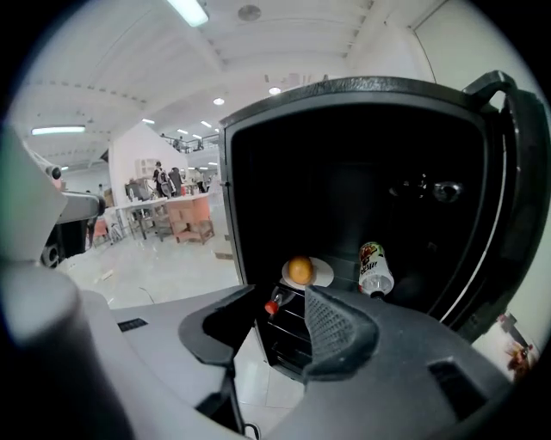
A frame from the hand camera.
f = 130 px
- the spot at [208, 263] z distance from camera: 170.8 cm
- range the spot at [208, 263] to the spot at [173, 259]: 66.1 cm
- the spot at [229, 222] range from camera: 24.9 cm
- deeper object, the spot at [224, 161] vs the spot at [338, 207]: the spot at [338, 207]
